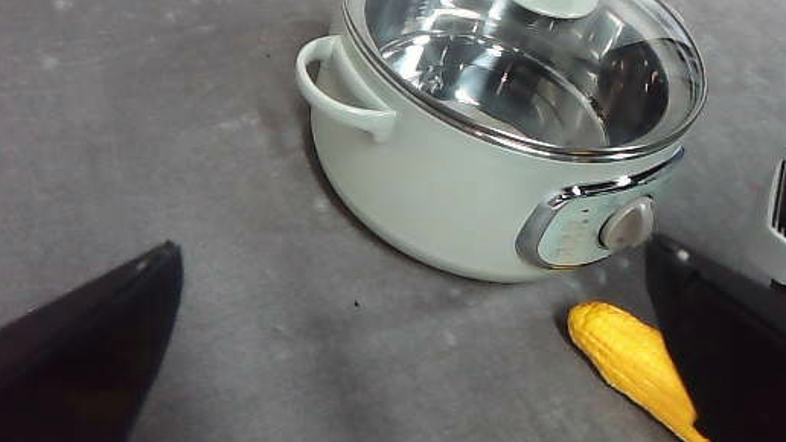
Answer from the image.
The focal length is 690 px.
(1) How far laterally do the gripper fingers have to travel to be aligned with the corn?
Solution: right by 125 millimetres
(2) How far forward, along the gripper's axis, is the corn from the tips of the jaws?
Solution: 212 millimetres
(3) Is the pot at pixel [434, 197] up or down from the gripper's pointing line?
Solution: down
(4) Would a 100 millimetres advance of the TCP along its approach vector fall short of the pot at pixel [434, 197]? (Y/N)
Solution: Y
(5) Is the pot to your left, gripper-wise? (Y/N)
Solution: N
